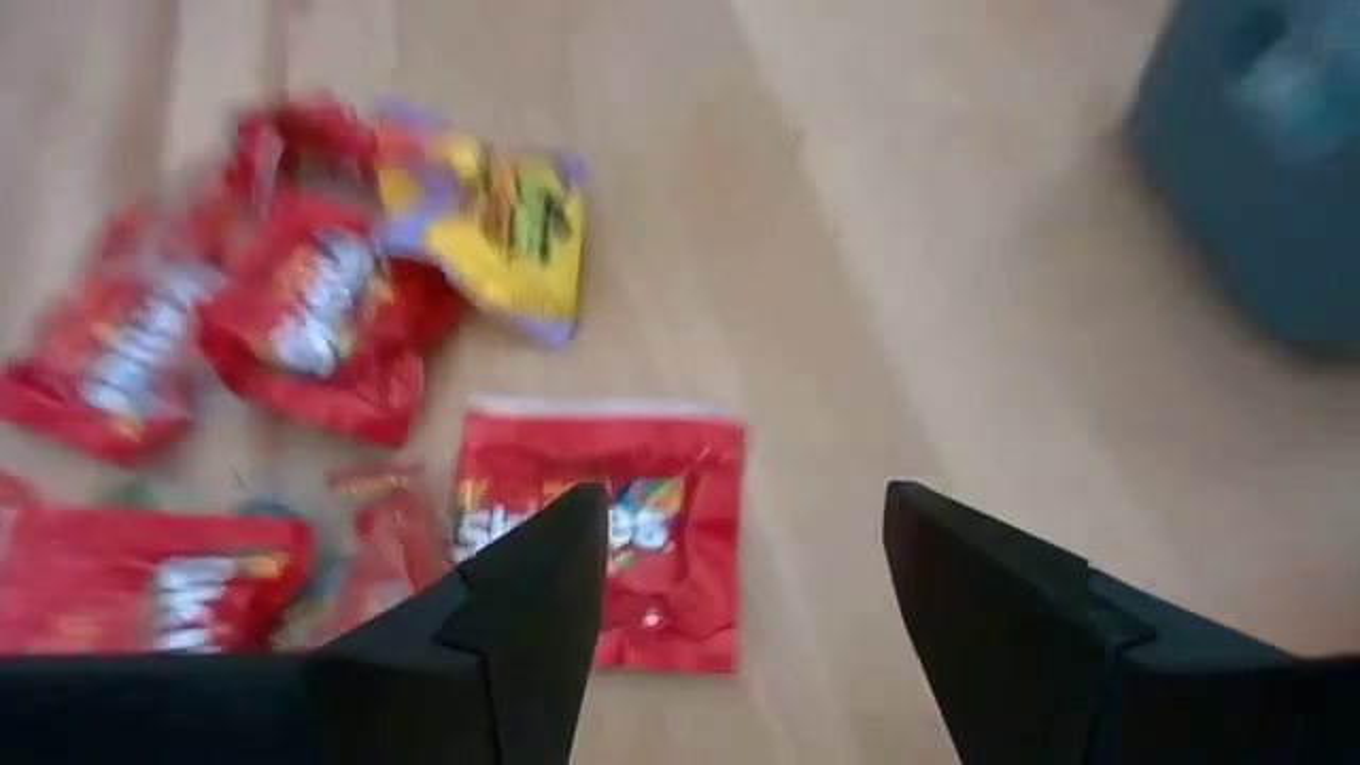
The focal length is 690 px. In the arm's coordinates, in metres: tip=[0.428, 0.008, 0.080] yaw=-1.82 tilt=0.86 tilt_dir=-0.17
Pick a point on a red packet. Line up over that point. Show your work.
Red packet: pixel (659, 449)
Spot straight below the gripper: (755, 606)
Gap right in the picture ≈ -0.025 m
Gap up in the picture ≈ 0.041 m
Picture right, in the arm's axes = (cos(yaw), sin(yaw)) = (cos(-1.82), sin(-1.82)) = (-0.247, -0.969)
Picture up, in the arm's axes = (-sin(yaw), cos(yaw)) = (0.969, -0.247)
Move = gap right × picture right + gap up × picture up = -0.025 × (-0.247, -0.969) + 0.041 × (0.969, -0.247) = (0.046, 0.014) m
Goal = tip + move = (0.428, 0.008) + (0.046, 0.014) = (0.474, 0.022) m
Length of the move = √(0.046² + 0.014²) = 0.048 m
Lined up before the move (within 0.02 m)? 0.048 ≥ 0.02, so no
